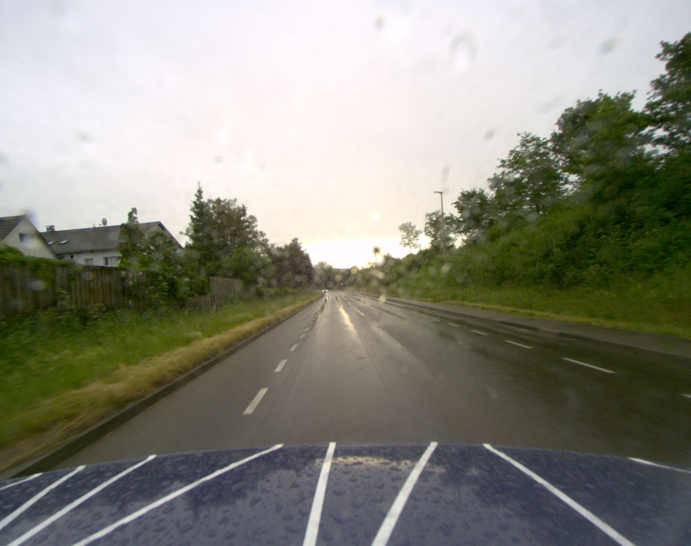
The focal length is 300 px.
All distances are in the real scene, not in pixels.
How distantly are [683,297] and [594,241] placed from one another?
180 inches

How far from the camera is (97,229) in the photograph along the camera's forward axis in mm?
39030

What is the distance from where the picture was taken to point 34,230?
22.7 metres

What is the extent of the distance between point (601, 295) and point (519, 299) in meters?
3.67

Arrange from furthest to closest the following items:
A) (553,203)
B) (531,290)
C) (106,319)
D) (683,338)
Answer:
1. (553,203)
2. (531,290)
3. (106,319)
4. (683,338)

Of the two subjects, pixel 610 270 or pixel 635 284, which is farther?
pixel 610 270

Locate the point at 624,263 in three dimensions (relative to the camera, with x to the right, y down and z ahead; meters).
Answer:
(10.39, -0.31, 11.75)

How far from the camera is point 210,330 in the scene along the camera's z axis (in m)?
9.53

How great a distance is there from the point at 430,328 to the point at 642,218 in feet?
33.3

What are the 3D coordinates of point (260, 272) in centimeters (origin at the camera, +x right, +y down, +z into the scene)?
(-763, 5, 2626)

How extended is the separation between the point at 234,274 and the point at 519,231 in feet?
76.1

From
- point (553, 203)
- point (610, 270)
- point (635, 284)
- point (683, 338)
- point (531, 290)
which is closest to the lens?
point (683, 338)

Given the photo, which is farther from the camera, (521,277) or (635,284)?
(521,277)

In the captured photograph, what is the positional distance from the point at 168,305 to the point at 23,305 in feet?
20.1

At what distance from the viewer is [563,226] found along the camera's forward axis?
15.9 meters

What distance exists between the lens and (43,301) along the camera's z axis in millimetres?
7500

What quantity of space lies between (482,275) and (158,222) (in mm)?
39362

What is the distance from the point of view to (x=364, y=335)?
10182 millimetres

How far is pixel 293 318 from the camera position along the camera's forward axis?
1778 centimetres

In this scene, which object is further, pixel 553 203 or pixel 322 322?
pixel 553 203

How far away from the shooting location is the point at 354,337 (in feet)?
32.3

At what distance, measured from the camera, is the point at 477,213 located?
114 feet

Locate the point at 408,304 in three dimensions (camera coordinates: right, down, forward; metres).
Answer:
(5.03, 2.65, 24.60)
